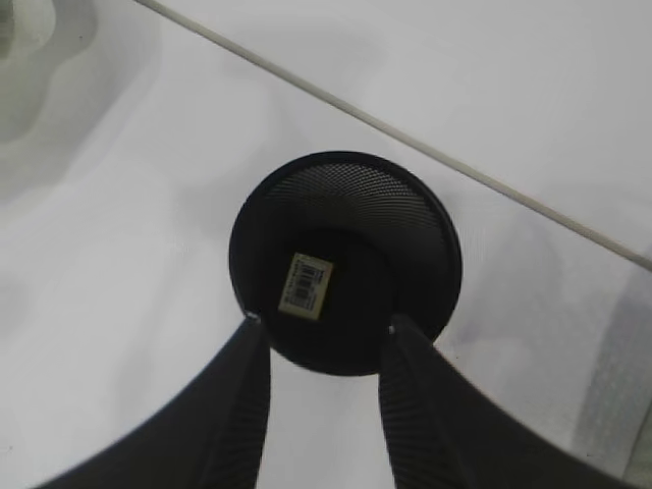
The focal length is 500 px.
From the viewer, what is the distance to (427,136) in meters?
0.31

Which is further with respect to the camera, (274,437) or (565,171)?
(565,171)

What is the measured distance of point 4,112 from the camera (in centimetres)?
29.3

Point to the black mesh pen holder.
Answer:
(336,182)

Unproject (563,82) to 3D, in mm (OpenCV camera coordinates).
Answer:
(150, -91, 321)

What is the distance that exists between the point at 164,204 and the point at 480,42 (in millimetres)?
224

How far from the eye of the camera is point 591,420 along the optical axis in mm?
262

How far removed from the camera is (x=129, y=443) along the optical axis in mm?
70

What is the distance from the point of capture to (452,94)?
31.5 cm

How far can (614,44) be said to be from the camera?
331mm

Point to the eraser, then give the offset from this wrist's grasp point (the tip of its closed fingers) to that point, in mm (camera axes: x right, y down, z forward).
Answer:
[307,283], offset (-10, 6, 142)

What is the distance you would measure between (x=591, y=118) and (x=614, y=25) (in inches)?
2.94

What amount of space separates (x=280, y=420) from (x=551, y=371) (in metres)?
0.14

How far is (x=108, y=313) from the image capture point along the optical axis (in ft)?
0.87

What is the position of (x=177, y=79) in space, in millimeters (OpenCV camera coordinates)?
(-92, -89, 309)

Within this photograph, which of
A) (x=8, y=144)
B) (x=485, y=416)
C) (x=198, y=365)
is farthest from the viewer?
(x=8, y=144)

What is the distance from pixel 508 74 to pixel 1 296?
322 mm

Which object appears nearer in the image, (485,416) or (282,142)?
(485,416)

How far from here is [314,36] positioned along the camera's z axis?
323 millimetres
